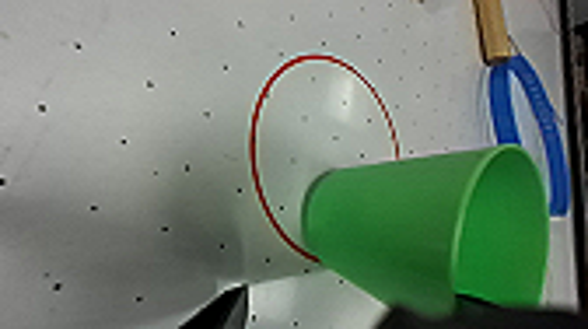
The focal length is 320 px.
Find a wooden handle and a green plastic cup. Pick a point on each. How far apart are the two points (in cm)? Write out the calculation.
Wooden handle: at (495, 40), depth ≈ 33.7 cm
Green plastic cup: at (425, 225), depth ≈ 9.9 cm
Gap in the image plane ≈ 23.0 cm
Depth gap = 33.7 - 9.9 = 23.8 cm
Straight-line distance = √(gap in the image plane² + depth gap²) = √(23.0² + 23.8²) = 33.1 cm
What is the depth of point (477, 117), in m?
0.323
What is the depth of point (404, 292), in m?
0.119
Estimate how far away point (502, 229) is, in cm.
14.9
